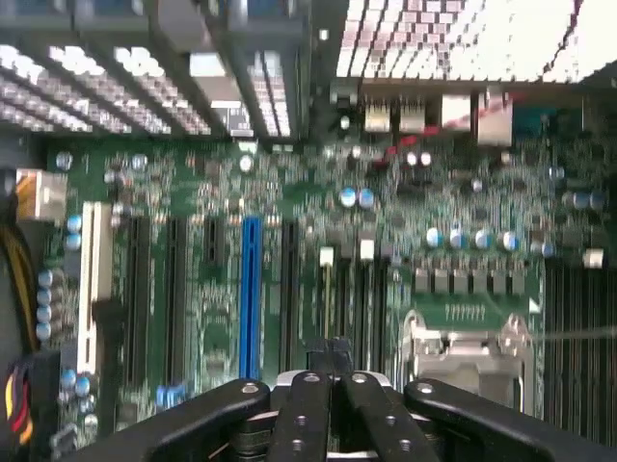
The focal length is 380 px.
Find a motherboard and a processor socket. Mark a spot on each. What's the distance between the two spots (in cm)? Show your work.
Motherboard: pixel (236, 254), depth ≈ 20.6 cm
Processor socket: pixel (489, 365), depth ≈ 20.1 cm
Difference in the image plane ≈ 14.7 cm
Depth difference = 20.6 - 20.1 = 0.5 cm
Straight-line distance = sqrt(difference in the image plane^2 + depth difference^2) = sqrt(14.7^2 + 0.5^2) = 14.7 cm
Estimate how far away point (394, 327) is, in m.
0.204
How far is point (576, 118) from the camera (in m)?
0.189
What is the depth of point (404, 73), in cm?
16.5
